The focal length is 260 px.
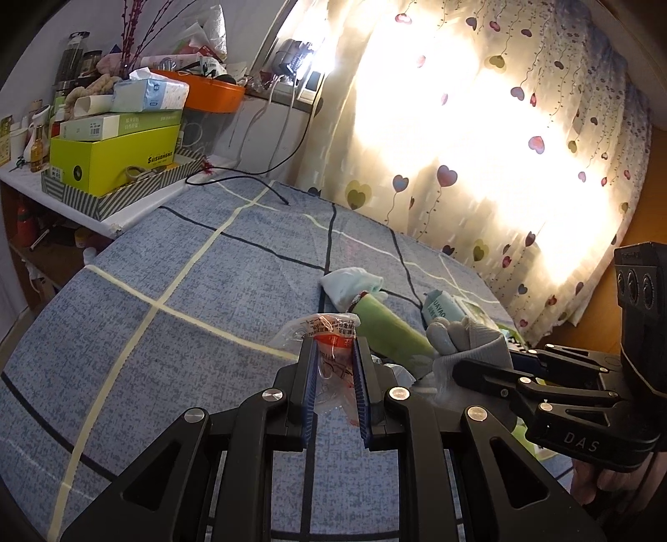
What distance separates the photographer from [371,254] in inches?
19.14

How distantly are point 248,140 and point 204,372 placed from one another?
670 mm

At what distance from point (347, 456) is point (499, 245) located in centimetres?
81.7

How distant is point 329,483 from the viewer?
145 millimetres

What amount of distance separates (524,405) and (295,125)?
0.743 meters

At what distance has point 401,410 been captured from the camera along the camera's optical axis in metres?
0.071

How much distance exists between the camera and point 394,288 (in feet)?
1.332

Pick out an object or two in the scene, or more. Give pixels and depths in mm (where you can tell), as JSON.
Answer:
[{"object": "crumpled clear plastic bag", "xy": [334, 333]}, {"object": "bed", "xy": [167, 258], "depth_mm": 250}]

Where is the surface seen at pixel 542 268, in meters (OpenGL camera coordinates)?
(0.873, 0.048, -0.792)

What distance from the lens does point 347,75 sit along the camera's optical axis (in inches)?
17.38

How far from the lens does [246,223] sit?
14.76 inches

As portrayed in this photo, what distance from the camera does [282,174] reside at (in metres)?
0.609

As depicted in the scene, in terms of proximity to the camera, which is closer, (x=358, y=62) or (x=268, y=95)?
(x=358, y=62)

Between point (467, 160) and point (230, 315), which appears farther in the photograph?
point (467, 160)

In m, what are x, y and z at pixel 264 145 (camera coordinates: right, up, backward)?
(-0.192, 0.384, -0.642)

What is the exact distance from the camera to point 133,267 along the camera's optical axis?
0.215 metres

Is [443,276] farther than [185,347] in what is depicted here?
Yes

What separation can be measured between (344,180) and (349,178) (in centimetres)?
1.4
